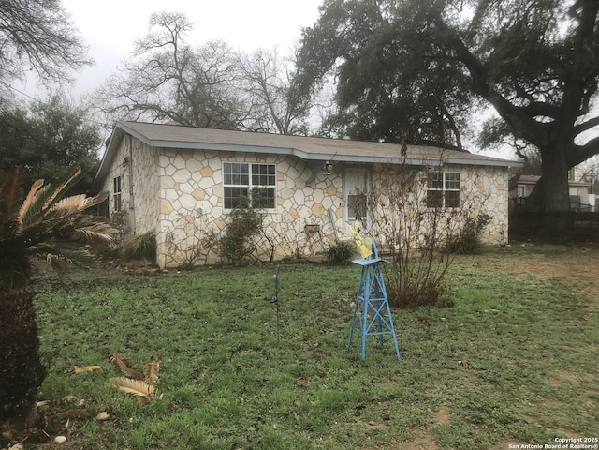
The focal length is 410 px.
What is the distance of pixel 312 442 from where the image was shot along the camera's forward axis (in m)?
2.78

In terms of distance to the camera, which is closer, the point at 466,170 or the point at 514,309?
the point at 514,309

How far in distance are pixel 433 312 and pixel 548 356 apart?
170 cm

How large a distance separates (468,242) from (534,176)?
2659 cm

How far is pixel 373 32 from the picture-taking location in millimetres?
21016

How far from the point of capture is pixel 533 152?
41.2m

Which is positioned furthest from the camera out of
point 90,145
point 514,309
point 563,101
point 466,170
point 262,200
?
point 90,145

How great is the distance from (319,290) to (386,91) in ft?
57.7

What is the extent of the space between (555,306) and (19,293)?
268 inches

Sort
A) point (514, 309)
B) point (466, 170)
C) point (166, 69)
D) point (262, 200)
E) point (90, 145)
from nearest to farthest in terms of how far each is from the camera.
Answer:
point (514, 309) → point (262, 200) → point (466, 170) → point (90, 145) → point (166, 69)

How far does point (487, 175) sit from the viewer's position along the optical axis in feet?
47.2

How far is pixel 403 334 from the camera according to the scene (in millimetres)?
4969

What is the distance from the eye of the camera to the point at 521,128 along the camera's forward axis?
17.4 m

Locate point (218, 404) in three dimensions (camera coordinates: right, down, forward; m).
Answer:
(-0.64, 1.41, 3.24)

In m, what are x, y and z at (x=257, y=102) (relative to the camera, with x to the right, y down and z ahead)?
(-3.16, -9.28, 31.20)

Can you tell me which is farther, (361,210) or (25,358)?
(361,210)

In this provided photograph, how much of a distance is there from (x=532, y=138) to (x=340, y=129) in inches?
476

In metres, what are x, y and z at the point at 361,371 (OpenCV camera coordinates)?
(0.59, 1.40, 3.92)

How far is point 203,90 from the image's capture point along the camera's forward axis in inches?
1166

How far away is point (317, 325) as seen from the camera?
532 cm

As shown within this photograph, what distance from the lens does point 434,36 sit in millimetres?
19250

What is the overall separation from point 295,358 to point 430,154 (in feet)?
34.8

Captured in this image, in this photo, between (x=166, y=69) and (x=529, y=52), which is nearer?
(x=529, y=52)
